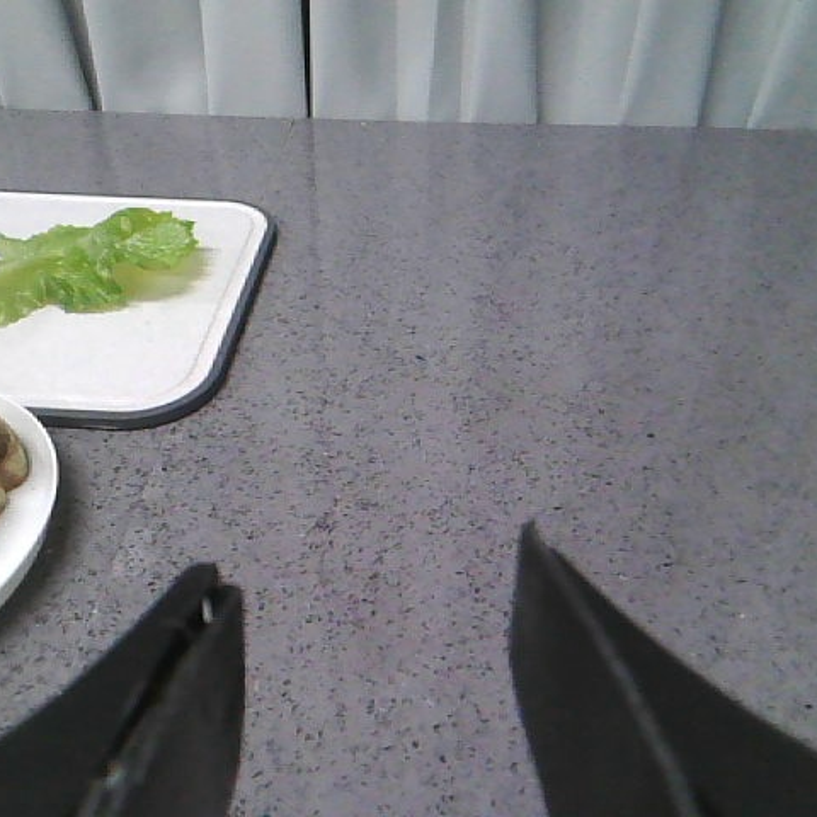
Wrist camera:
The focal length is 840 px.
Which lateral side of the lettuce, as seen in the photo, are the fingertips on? right
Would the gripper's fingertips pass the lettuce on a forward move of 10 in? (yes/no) no
